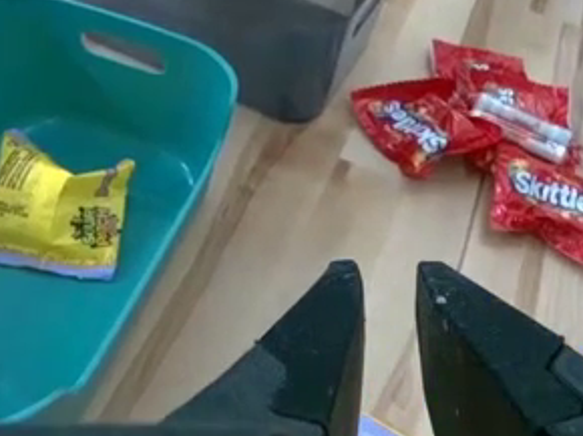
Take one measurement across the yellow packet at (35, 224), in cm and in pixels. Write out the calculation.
Physical span ~ 5.3 cm
Edge pixels: (28, 265), (48, 157)
Apparent span = sqrt((48 - 28)**2 + (265 - 157)**2) = 110 px
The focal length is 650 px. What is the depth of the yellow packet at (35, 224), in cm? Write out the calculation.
Distance = focal length * physical span / apparent span = 650 * 5.3 / 110 = 31.3 cm
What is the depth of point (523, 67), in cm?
48.1
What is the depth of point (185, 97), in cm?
33.8
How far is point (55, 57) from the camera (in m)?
0.344
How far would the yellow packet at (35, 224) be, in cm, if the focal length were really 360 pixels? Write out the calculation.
Distance = focal length * physical span / apparent span = 360 * 5.3 / 110 = 17.3 cm
